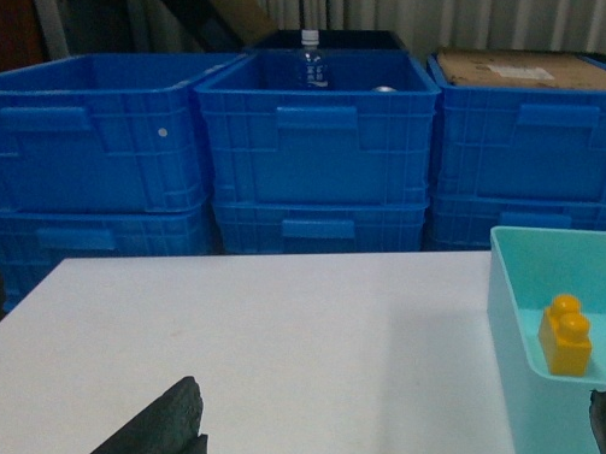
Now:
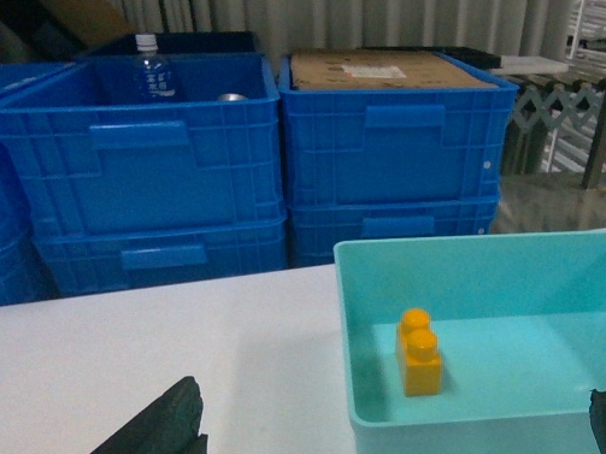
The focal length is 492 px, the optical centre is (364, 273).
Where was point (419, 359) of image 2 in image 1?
[570, 340]
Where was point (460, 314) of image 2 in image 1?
[601, 309]
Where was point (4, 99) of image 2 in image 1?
[206, 81]
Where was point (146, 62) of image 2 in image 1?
[307, 55]
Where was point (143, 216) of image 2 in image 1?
[306, 190]
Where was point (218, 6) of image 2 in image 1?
[352, 7]
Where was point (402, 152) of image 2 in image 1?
[549, 150]
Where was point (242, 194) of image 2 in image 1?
[395, 178]
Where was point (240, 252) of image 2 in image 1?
[384, 231]
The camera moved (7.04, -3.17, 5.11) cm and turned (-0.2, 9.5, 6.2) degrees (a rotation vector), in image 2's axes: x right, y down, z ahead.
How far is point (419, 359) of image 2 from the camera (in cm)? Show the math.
In image 1: (570, 340)
Lens distortion: small
Corrected for the turn = (570, 340) rotated by (0.2, -9.5, -6.2) degrees = (485, 318)
Parallax in x = 485 - 419 = 66 px
Pixels from centre = 485 - 364 = 121 px
Depth = (focal length * move right - pixels from centre * move ahead) / parallax = (492 * 7.04 - 121 * 5.11) / 66 = (3463.68 - 618.31) / 66 = 2845.37 / 66 = 43.1 cm
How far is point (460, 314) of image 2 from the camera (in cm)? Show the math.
In image 1: (601, 309)
Lens distortion: small
Corrected for the turn = (601, 309) rotated by (0.2, -9.5, -6.2) degrees = (509, 285)
Parallax in x = 509 - 460 = 49 px
Pixels from centre = 509 - 364 = 145 px
Depth = (focal length * move right - pixels from centre * move ahead) / parallax = (492 * 7.04 - 145 * 5.11) / 49 = (3463.68 - 740.95) / 49 = 2722.73 / 49 = 55.6 cm
